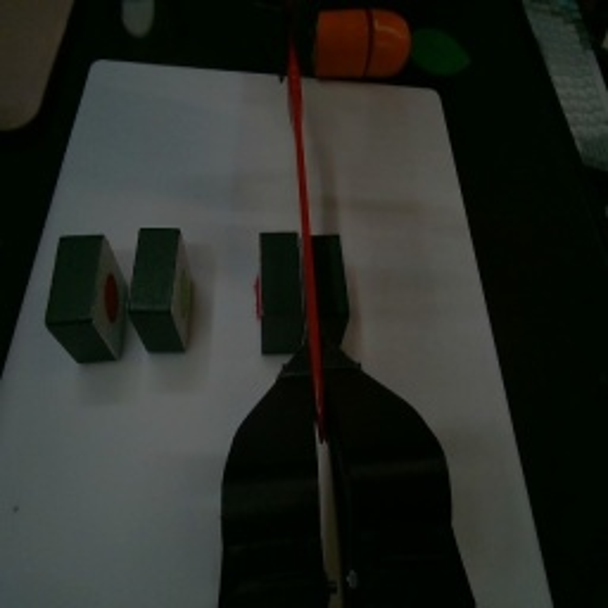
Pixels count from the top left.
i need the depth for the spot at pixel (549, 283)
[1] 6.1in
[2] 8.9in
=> 2
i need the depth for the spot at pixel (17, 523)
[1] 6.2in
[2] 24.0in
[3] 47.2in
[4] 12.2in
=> 1
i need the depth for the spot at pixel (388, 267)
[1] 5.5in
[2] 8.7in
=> 2
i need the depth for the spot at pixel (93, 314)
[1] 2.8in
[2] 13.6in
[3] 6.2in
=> 3
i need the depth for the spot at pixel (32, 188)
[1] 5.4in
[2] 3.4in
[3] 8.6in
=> 3
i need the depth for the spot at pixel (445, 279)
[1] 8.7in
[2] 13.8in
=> 1
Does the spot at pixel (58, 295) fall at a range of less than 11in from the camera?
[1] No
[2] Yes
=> 2
